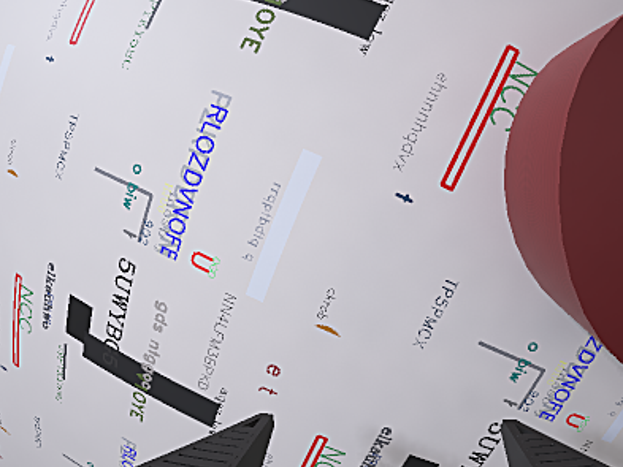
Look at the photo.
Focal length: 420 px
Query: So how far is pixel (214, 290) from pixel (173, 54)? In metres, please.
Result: My estimate is 0.09 m.
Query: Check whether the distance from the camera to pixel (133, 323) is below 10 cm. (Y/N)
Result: N
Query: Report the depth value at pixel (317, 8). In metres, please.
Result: 0.13 m, roughly.
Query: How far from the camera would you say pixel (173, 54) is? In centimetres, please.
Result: Approximately 14 cm.
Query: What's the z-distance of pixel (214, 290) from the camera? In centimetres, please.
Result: Somewhere near 15 cm.
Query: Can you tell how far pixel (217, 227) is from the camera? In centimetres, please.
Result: Somewhere near 15 cm.
